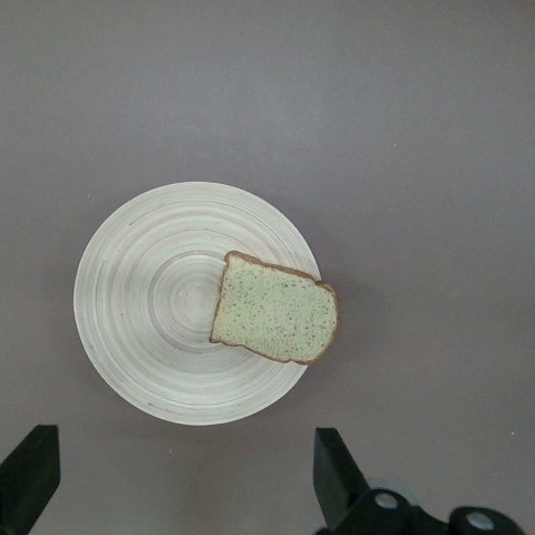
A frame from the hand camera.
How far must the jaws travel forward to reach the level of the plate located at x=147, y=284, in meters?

0.379 meters

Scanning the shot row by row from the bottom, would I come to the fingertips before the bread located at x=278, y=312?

yes

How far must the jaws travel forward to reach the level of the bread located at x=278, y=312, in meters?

0.340 meters

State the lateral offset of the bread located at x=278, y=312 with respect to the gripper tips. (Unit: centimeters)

8.1 centimeters right

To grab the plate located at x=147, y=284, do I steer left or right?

left

